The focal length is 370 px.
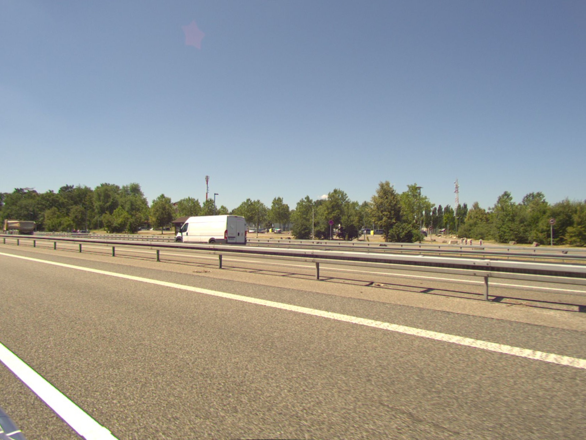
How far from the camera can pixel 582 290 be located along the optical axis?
893 cm

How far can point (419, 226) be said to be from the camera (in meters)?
47.0

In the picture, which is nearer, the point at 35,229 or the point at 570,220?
the point at 570,220

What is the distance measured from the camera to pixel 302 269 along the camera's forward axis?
1259 centimetres

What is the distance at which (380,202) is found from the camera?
1816 inches

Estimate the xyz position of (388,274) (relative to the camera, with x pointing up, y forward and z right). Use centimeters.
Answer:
(-165, 1150, 294)

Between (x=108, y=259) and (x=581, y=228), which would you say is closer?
(x=108, y=259)

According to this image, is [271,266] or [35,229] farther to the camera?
[35,229]

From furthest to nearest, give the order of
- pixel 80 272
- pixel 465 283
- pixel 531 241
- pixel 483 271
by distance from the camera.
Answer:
pixel 531 241 > pixel 80 272 > pixel 465 283 > pixel 483 271

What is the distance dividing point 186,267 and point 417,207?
45474mm

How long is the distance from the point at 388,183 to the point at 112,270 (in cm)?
4044

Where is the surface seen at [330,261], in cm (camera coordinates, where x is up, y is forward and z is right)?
(-101, 914, 92)

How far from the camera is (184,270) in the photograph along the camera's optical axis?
37.7ft

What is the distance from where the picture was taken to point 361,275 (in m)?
10.8

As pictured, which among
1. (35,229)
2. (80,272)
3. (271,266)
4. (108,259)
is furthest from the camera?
(35,229)

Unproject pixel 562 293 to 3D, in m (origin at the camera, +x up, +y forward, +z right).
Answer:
(-1.51, 8.04, 5.67)

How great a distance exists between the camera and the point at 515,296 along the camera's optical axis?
7.66m

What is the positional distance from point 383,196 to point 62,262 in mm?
39139

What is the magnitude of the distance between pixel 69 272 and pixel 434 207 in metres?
50.4

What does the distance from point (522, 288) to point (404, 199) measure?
45.8 metres

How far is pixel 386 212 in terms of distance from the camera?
153 feet

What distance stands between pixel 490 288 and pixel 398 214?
3882 centimetres

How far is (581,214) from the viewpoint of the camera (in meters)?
38.3
